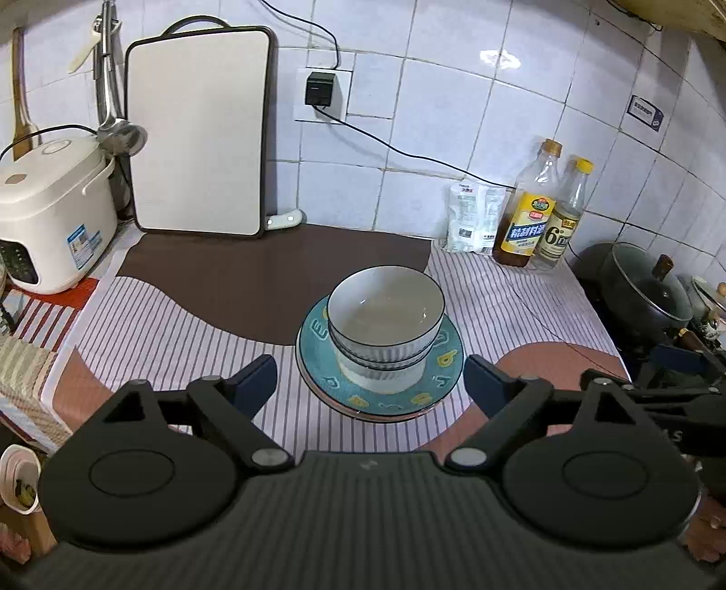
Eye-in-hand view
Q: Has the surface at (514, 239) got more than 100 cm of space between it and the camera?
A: no
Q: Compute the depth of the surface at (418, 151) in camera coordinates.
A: ~55.6 cm
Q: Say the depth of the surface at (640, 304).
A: ~48.2 cm
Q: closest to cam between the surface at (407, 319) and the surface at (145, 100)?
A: the surface at (407, 319)
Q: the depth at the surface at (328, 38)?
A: ~41.8 cm
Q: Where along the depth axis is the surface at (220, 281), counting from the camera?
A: ~49.6 cm
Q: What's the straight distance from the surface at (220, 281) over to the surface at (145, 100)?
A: ~34.8 cm
